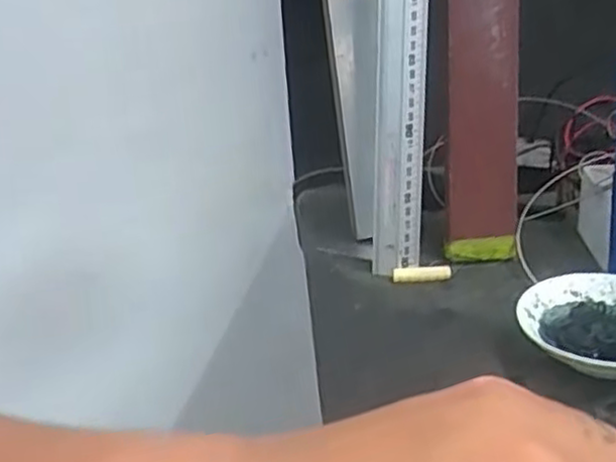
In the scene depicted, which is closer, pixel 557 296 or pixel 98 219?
pixel 557 296

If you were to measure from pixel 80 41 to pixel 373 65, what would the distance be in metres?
0.32

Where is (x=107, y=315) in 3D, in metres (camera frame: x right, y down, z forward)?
(-0.246, 0.104, 0.918)

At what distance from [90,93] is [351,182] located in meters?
0.31

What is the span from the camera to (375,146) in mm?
557

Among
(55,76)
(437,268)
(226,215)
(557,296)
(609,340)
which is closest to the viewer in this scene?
(609,340)

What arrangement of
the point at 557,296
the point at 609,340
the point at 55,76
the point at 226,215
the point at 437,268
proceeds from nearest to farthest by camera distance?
the point at 609,340 → the point at 557,296 → the point at 437,268 → the point at 55,76 → the point at 226,215

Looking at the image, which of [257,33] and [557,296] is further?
[257,33]

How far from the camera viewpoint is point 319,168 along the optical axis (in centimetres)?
74.5

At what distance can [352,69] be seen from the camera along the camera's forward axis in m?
0.59

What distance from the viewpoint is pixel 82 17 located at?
70.3cm

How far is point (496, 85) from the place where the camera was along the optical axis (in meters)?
0.55

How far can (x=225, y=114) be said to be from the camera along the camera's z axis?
75.7cm

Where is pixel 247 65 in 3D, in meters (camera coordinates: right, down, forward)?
(-0.057, -0.158, 0.704)

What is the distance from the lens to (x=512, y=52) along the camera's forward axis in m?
0.54

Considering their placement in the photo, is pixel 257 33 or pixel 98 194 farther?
pixel 98 194

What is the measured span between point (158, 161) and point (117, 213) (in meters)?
0.09

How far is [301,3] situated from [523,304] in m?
0.35

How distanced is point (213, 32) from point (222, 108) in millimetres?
81

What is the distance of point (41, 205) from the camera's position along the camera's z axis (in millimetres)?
846

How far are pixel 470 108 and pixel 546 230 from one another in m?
0.14

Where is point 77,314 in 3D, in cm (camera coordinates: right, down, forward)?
(-28.3, 10.2, 91.8)

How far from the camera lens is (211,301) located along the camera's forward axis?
0.89 m
